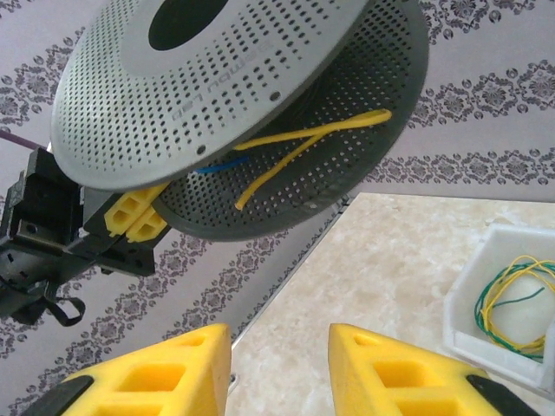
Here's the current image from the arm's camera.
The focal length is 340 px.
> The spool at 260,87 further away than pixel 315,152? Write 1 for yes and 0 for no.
0
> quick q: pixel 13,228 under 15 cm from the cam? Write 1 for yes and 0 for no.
0
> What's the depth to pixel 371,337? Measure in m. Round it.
around 0.08 m
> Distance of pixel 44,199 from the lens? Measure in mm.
around 211 mm
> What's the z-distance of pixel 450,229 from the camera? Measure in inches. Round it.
around 24 in
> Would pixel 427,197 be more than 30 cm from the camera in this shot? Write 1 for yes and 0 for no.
1
